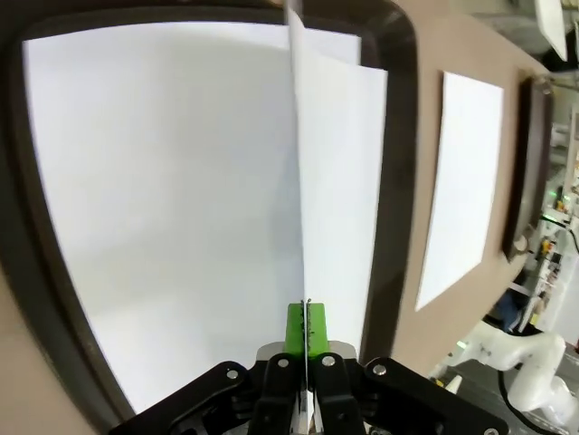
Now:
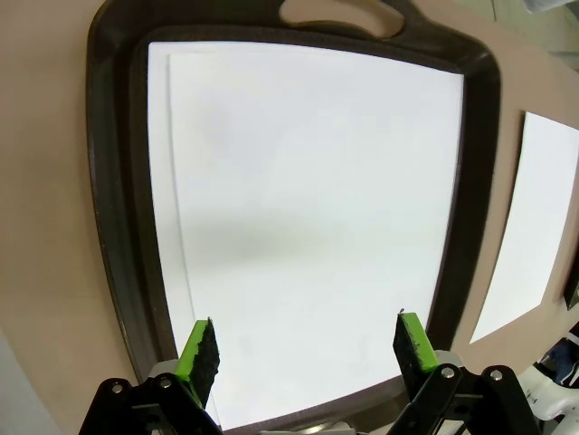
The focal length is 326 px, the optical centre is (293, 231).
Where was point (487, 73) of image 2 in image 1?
[400, 35]
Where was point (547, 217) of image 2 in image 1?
[476, 175]
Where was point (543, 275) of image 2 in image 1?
[479, 233]
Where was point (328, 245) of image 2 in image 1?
[249, 236]
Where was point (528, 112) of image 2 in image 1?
[446, 72]
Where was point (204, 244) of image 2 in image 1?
[112, 257]
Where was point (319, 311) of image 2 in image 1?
[252, 308]
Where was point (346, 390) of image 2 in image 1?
hidden
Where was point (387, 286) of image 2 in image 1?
[320, 270]
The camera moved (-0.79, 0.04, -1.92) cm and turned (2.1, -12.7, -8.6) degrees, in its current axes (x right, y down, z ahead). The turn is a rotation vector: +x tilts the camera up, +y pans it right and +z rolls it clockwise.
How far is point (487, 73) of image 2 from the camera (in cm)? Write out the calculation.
Match in image 1: (400, 35)
Lens distortion: too large to triangulate
Estimated depth ≈ 21.0 cm
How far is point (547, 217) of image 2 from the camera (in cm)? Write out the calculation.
Match in image 1: (476, 175)
Lens distortion: too large to triangulate
Estimated depth ≈ 36.0 cm
